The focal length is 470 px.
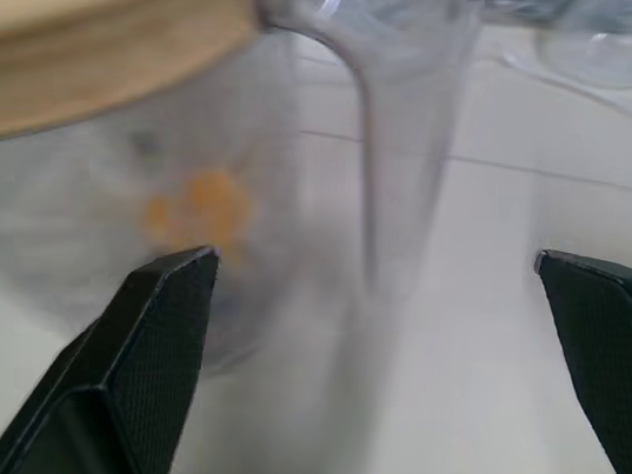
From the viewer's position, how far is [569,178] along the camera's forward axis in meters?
0.330

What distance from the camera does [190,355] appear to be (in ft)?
0.268

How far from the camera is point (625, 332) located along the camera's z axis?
7.2 centimetres

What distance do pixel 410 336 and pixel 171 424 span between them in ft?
0.584

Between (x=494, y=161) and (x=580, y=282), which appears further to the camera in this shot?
(x=494, y=161)

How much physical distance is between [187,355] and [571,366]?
0.234 ft

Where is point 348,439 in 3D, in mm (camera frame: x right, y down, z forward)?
(14, 87, 200)

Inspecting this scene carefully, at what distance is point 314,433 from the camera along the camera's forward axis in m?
0.201

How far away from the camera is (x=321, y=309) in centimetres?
24.4

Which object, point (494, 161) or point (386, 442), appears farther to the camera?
point (494, 161)

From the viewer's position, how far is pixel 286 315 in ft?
0.792

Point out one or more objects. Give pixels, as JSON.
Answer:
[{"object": "jar handle", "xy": [404, 131]}]

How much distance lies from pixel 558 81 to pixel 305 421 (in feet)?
1.216

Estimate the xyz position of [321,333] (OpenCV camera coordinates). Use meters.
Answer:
(0.003, 0.049, 0.235)

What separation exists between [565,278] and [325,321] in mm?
159

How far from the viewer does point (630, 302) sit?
2.81 inches

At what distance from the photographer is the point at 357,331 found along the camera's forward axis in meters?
0.237

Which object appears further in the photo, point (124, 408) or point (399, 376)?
point (399, 376)
